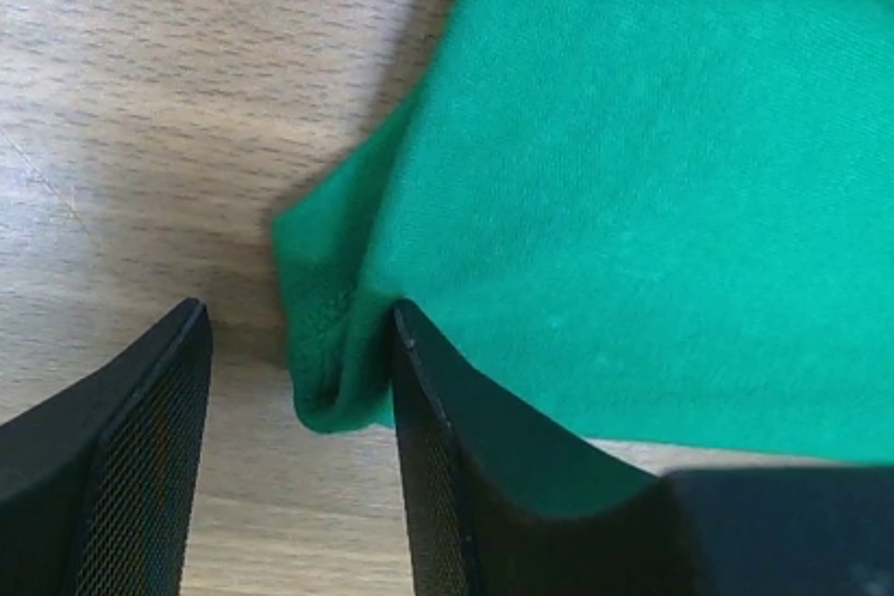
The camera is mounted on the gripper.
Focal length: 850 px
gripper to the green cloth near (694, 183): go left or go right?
The green cloth near (694, 183)? right.
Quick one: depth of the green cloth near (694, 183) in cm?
Roughly 15.6 centimeters from the viewpoint.
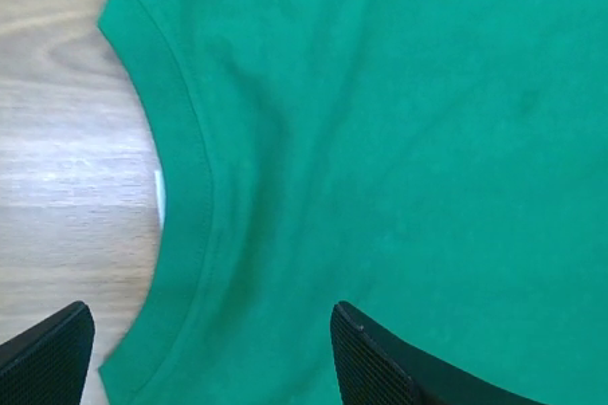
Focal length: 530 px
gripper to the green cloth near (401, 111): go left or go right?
The green cloth near (401, 111)? right.
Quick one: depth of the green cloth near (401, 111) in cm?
Roughly 23.8 centimeters from the viewpoint.
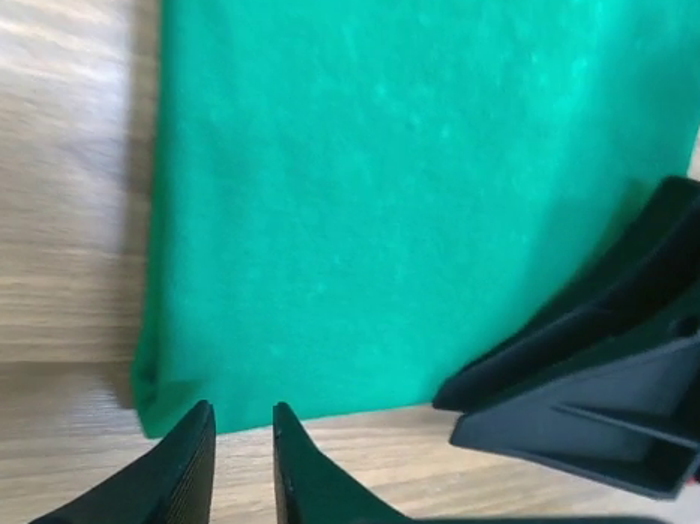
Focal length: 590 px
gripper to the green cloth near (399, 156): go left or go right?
The green cloth near (399, 156)? right.
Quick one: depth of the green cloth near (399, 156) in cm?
Roughly 19.2 centimeters from the viewpoint.
